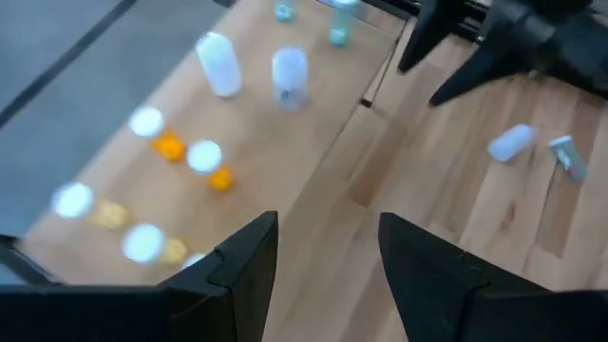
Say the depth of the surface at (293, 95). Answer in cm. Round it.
32

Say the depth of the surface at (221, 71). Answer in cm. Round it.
30

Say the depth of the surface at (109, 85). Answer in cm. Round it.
150

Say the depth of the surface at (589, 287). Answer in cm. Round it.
41

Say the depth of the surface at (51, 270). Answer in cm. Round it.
26

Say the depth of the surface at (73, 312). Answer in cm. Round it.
3

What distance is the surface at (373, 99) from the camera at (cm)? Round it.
51

